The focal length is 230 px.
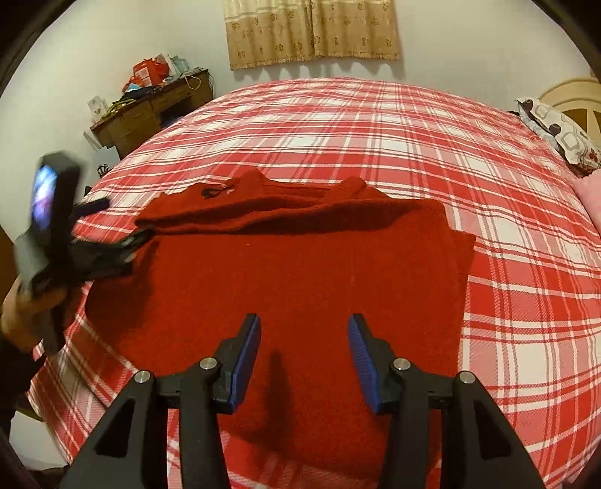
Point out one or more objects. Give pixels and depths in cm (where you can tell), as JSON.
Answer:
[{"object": "curtain", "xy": [311, 29]}, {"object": "brown wooden desk", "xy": [150, 109], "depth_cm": 125.6}, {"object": "red-and-white plaid bed", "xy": [376, 124], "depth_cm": 40.9}, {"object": "small red knitted sweater", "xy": [301, 271], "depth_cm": 19.6}, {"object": "patterned pillow", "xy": [556, 132]}]

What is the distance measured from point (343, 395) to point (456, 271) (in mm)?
141

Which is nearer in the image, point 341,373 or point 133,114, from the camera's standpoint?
point 341,373

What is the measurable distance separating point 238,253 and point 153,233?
0.361 feet

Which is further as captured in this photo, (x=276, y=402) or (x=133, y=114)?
(x=133, y=114)

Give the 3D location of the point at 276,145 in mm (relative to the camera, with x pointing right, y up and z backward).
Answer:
(-50, 207, -386)

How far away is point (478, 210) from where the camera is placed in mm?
231

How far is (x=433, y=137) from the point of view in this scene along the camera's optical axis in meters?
0.362

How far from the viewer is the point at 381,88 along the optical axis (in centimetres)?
70.6

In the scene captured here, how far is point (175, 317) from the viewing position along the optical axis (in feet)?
0.595

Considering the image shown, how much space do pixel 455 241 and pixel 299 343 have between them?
0.171m

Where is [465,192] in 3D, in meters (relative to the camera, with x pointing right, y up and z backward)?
(0.226, 0.092, -0.254)

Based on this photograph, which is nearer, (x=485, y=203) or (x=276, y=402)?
(x=276, y=402)

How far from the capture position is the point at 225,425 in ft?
0.413

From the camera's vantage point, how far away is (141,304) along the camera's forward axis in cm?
19.2

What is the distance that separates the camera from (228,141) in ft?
1.427

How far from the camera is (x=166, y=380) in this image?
68 mm

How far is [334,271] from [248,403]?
126 mm
